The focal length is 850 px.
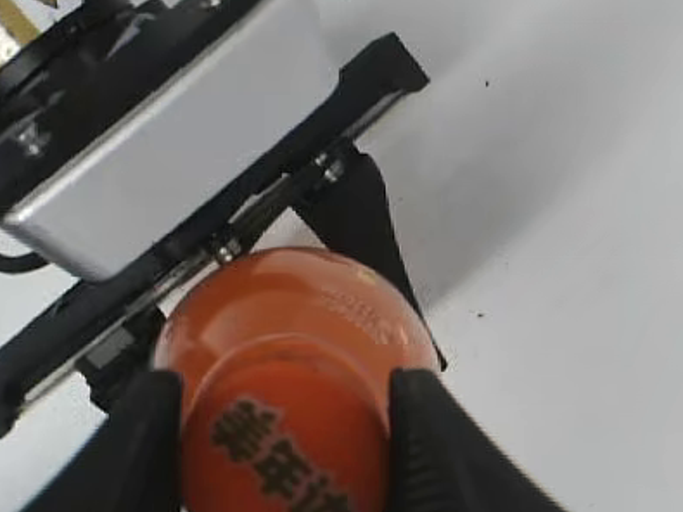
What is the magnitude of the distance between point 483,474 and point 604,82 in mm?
290

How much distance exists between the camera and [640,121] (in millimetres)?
349

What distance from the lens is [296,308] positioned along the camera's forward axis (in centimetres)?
14.9

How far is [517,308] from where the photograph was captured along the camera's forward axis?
0.35 metres

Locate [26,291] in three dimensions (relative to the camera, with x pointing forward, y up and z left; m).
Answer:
(0.347, -0.015, 0.131)

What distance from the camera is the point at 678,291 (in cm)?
35.1

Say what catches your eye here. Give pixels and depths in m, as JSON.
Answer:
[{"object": "orange cap", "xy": [279, 457], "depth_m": 0.108}]

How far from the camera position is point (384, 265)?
250 mm

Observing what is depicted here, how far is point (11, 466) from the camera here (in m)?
0.35

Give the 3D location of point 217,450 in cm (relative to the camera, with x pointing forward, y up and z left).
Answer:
(10.9, -2.5, 1.6)

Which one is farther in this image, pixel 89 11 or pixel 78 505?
pixel 89 11

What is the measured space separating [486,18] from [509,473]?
0.29m

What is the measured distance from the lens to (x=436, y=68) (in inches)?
13.86

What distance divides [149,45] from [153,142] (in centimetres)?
2.0

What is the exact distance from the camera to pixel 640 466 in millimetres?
353

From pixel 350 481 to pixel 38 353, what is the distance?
15.1 cm

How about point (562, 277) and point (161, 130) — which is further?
point (562, 277)
